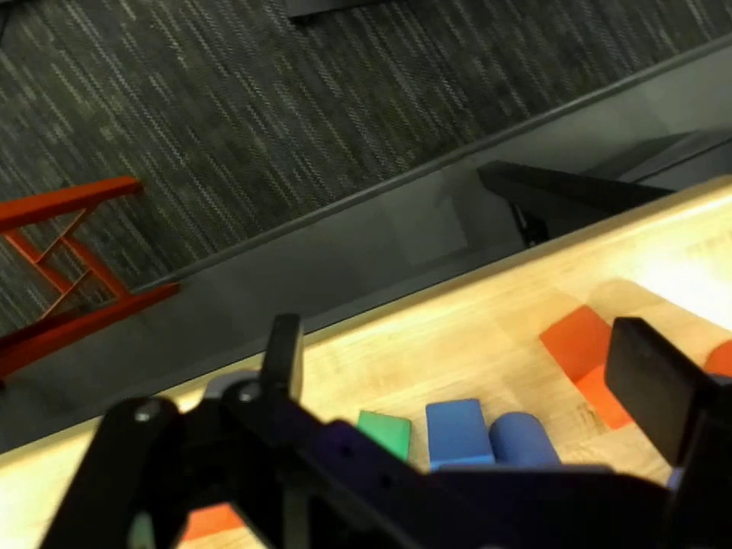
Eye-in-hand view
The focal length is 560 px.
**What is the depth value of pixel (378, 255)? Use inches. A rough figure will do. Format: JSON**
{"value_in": 58}

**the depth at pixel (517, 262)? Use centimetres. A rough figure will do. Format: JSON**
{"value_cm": 38}

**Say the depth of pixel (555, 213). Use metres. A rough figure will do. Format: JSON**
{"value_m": 0.82}

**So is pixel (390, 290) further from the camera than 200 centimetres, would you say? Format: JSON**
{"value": false}

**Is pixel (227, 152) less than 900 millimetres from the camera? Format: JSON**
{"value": false}

